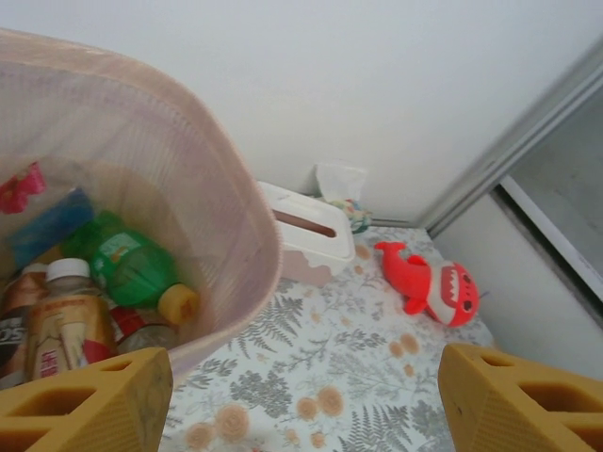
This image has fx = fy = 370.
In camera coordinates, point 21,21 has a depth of 38 cm.
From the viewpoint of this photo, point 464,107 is 73 cm away.
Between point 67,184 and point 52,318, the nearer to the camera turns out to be point 52,318.
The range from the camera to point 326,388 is 53 cm.
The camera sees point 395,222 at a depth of 97 cm.
